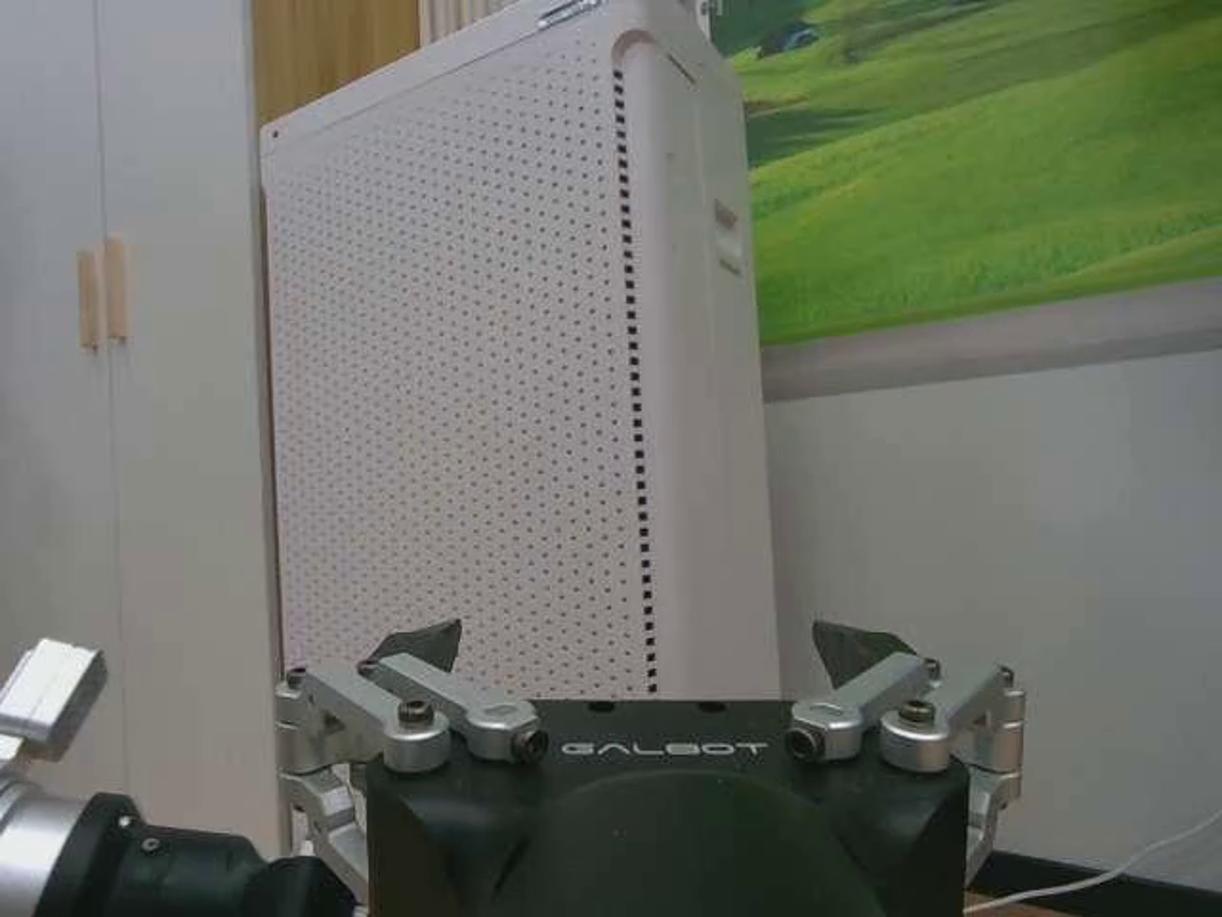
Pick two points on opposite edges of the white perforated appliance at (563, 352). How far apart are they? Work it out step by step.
Actual size ≈ 59.0 cm
Opposite edges: (274, 366), (756, 343)
Size in pixels = √((756 - 274)² + (366 - 343)²) = 483 px
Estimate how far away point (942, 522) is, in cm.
101.9
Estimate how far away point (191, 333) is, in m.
1.076
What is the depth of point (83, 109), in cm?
122.3
